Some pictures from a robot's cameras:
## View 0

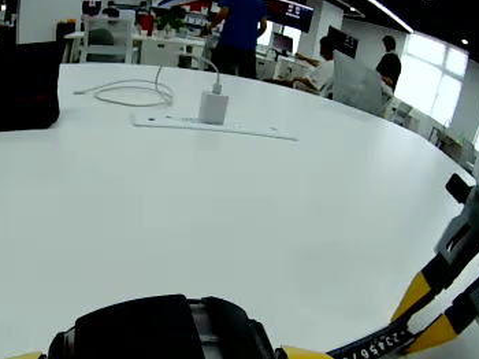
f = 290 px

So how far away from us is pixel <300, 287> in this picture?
Approx. 21.5 centimetres

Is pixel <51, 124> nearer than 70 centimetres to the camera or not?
Yes

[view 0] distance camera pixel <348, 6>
Approx. 550.3 centimetres

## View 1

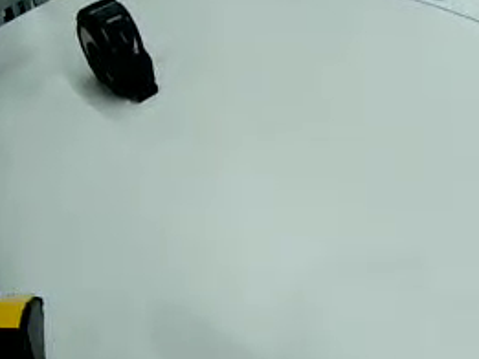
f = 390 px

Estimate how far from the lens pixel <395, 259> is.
Approx. 22.3 centimetres

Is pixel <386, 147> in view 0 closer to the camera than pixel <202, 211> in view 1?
No

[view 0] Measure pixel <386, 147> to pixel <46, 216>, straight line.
Approx. 84.3 centimetres

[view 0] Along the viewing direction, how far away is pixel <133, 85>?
Approx. 62.2 centimetres

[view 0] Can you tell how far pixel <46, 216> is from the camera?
Approx. 19.8 centimetres

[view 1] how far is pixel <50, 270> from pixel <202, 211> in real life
Approx. 11.7 centimetres

